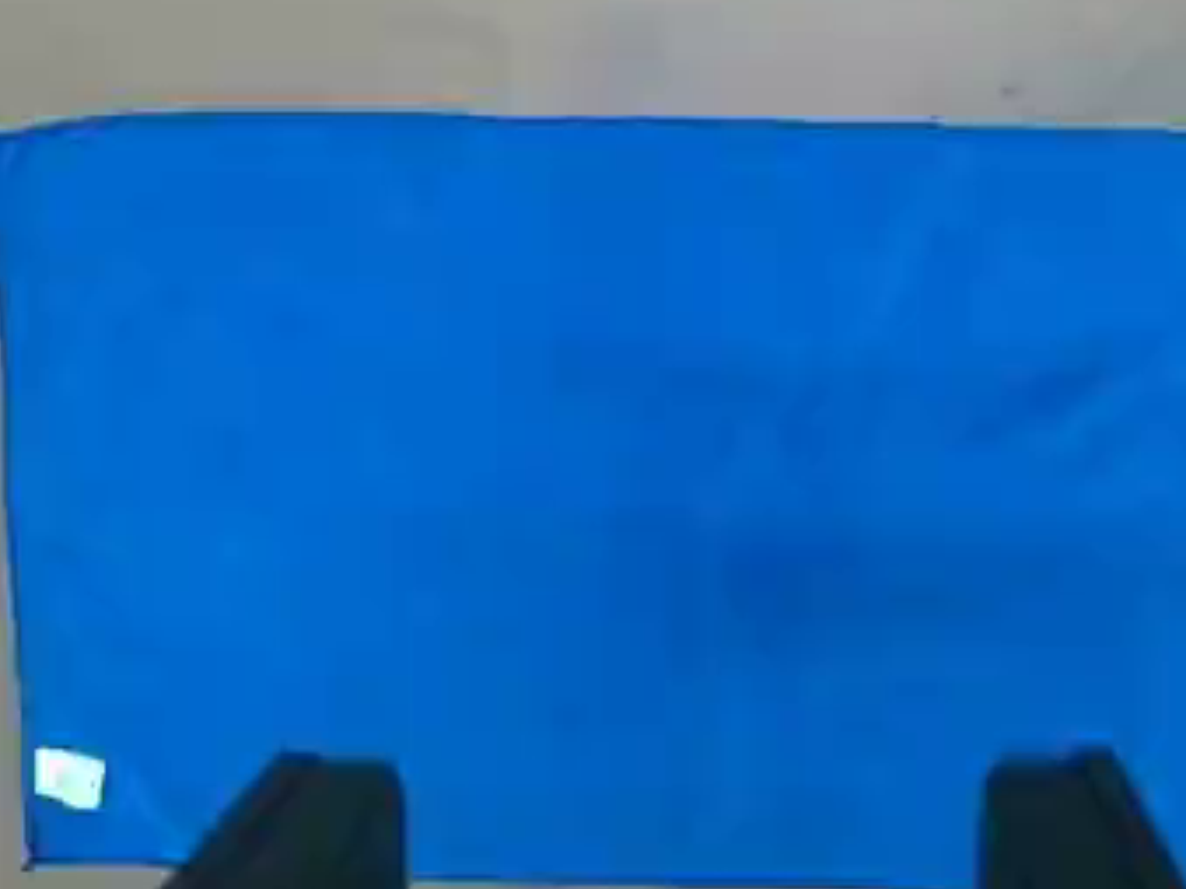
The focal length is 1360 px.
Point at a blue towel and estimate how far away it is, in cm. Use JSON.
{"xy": [687, 488], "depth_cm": 58.9}
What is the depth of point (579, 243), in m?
0.573
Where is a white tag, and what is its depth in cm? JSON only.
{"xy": [64, 775], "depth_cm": 61.8}
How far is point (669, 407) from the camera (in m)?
0.583
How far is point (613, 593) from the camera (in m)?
0.598
